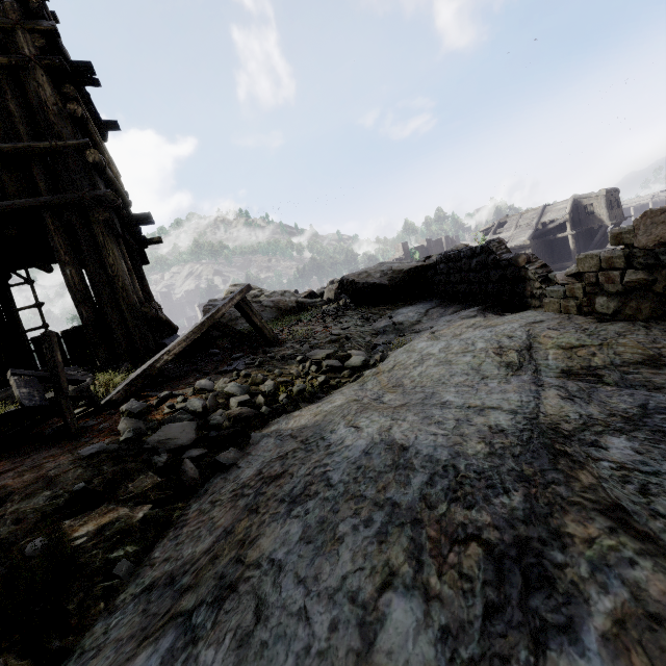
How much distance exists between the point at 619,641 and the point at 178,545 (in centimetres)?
133

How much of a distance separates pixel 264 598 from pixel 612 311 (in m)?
2.88

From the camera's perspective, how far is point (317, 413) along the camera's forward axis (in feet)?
7.28

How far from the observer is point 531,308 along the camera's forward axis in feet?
11.7

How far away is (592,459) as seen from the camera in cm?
103

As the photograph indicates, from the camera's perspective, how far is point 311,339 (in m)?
4.58

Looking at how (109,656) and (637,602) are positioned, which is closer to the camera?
(637,602)

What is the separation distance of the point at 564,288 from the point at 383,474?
2620mm

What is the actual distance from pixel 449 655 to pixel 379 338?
4041mm

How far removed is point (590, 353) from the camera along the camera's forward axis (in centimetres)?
194

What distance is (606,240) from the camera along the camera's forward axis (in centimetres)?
3384

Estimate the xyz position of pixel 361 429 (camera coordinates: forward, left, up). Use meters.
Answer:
(1.74, -0.15, -0.50)

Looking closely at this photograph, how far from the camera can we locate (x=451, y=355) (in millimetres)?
2623

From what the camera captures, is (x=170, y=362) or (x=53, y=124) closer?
(x=170, y=362)

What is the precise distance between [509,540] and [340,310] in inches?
251

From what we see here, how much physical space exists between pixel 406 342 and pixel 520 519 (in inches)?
125

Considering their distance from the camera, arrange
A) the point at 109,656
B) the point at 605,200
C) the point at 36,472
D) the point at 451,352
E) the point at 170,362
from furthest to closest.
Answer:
1. the point at 605,200
2. the point at 170,362
3. the point at 451,352
4. the point at 36,472
5. the point at 109,656

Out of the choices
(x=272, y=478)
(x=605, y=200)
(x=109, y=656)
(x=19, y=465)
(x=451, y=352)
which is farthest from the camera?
(x=605, y=200)

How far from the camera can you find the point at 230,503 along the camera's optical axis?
146 centimetres

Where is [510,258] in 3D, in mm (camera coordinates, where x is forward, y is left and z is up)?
(3705, -1974, 828)

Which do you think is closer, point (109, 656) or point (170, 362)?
point (109, 656)

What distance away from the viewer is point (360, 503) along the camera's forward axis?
3.78ft

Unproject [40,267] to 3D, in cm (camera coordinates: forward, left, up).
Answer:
(775, 682, 151)
